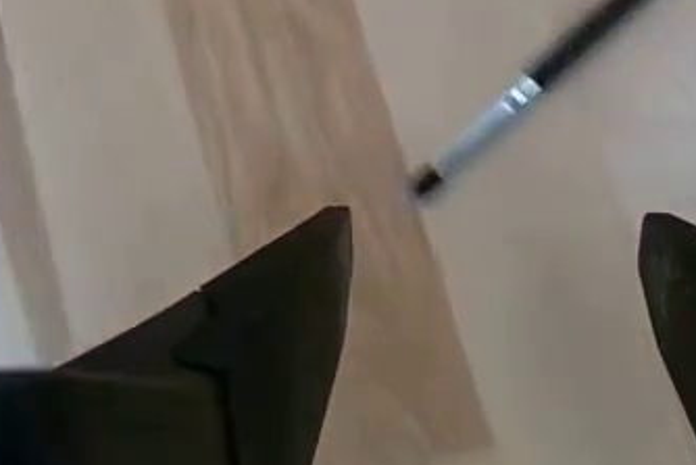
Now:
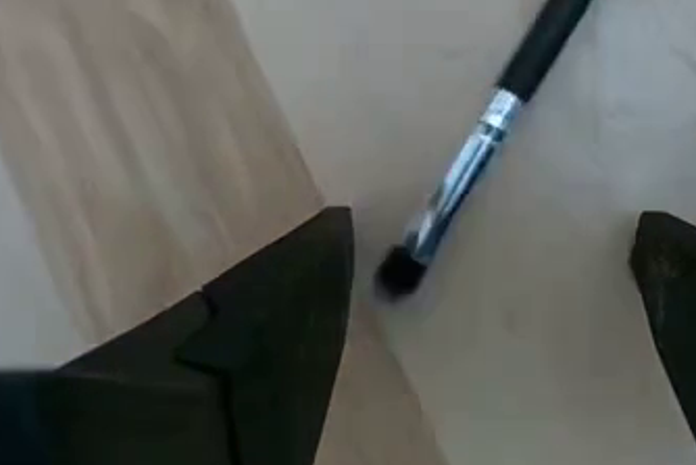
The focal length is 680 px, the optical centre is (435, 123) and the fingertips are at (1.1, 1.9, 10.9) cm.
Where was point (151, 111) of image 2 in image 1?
[288, 67]
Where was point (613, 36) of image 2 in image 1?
[617, 55]
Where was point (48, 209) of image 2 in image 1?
[210, 118]
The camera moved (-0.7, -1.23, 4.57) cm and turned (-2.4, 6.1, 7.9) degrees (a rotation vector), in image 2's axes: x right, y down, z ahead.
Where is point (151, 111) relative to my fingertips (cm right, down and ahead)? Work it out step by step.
In image 1: (288, 67)
Lens distortion: small
With the camera's turn undone = (288, 67) rotated by (2.4, -6.1, -7.9) degrees = (201, 63)
Disparity in x = 201 - 151 = 50 px
Pixels from centre = 201 - 435 = -234 px
Depth = (focal length * move right - pixels from centre * move ahead) / disparity = (680 * (-0.7) - (-234) * 4.57) / 50 = (-476 - (-1069.38)) / 50 = 593.38 / 50 = 11.9 cm
Right of the camera = (x - centre x) * depth / focal length = (151 - 435) * 11.9 / 680 = -5.0 cm
Down from the camera = (y - centre y) * depth / focal length = (111 - 123) * 11.9 / 680 = -0.2 cm
Offset = (right, down, depth) - fingertips = (-5.0, -0.2, 11.9) - (1.1, 1.9, 10.9) = (-6.1, -2.1, 1.0) cm
Between the fingers? no
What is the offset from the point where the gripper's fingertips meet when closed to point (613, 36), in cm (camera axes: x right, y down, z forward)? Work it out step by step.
In image 1: (617, 55)
Lens distortion: small
With the camera's turn undone = (617, 55) rotated by (2.4, -6.1, -7.9) degrees = (530, 9)
Disparity in x = 530 - 613 = -83 px
Pixels from centre = 530 - 435 = 95 px
Depth = (focal length * move right - pixels from centre * move ahead) / disparity = (680 * (-0.7) - 95 * 4.57) / (-83) = (-476 - 434.15) / (-83) = -910.15 / (-83) = 11.0 cm
Right of the camera = (x - centre x) * depth / focal length = (613 - 435) * 11.0 / 680 = 2.9 cm
Down from the camera = (y - centre y) * depth / focal length = (36 - 123) * 11.0 / 680 = -1.4 cm
Offset = (right, down, depth) - fingertips = (2.9, -1.4, 11.0) - (1.1, 1.9, 10.9) = (1.8, -3.3, 0.1) cm
Between the fingers? no
